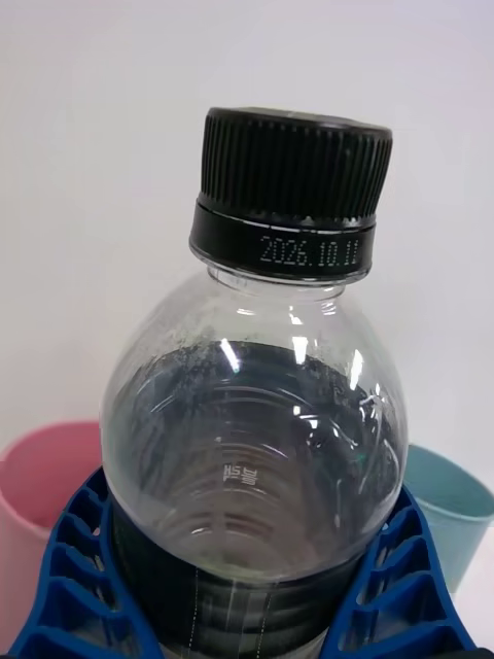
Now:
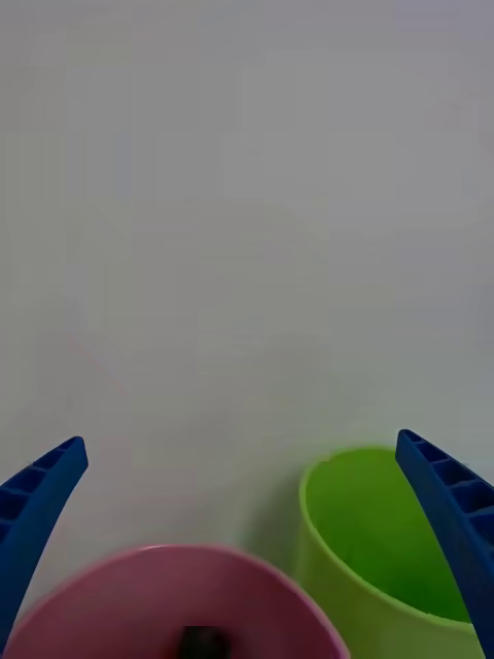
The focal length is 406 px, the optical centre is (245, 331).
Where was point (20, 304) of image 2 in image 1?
[51, 277]
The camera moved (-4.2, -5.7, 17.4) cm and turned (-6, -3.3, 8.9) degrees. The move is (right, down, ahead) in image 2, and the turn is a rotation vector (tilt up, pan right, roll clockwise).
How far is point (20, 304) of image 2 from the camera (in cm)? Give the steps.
Match in image 1: (51, 277)
Lens distortion: small
Without the rotation = (51, 277) rotated by (6, 3.3, -8.9) degrees = (67, 264)
Parallax in x = 67 - 20 = 47 px
Pixels from centre = 67 - 245 = -178 px
Depth = (focal length · move right - pixels from centre · move ahead) / parallax = (406 · (-4.2) - (-178) · 17.4) / 47 = (-1705.2 - (-3097.2)) / 47 = 1392 / 47 = 29.6 cm
